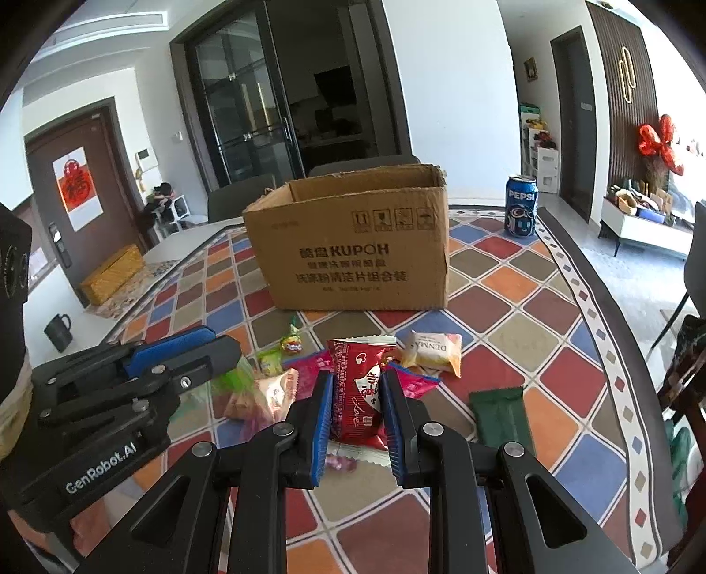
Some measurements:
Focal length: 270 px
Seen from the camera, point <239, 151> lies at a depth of 1645 mm.
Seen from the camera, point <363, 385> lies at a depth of 111 mm.
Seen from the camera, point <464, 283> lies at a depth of 360 mm.
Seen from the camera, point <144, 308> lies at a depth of 502 mm.
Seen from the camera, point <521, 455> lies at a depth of 60 mm.
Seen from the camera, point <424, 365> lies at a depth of 252 mm.
